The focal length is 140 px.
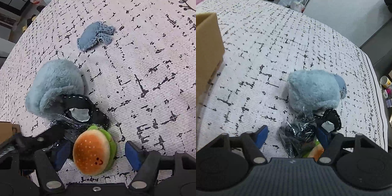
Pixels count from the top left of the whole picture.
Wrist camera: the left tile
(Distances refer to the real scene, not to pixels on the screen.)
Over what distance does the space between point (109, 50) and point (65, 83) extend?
84 mm

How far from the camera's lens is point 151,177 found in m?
0.059

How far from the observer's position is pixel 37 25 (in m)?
0.436

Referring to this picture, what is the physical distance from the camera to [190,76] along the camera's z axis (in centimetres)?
13.1

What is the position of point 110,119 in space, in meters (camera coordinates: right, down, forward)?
(0.017, 0.027, 0.183)

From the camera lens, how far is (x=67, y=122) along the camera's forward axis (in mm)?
188

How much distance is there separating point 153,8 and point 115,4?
82 millimetres

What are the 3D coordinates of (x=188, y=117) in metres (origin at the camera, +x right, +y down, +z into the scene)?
(0.092, 0.018, 0.126)

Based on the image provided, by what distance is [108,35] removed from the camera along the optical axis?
0.713 feet

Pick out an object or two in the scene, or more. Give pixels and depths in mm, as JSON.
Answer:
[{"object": "little burger plush", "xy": [92, 153], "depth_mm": 151}]

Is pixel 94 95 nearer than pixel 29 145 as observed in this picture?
No

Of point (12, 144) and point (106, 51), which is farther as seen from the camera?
point (106, 51)

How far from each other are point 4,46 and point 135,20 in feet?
6.432

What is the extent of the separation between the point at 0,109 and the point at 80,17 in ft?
1.576

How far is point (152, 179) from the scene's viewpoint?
0.190 feet

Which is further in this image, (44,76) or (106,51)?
(106,51)

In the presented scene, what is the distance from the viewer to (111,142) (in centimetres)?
16.2

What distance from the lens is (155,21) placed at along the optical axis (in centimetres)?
17.2
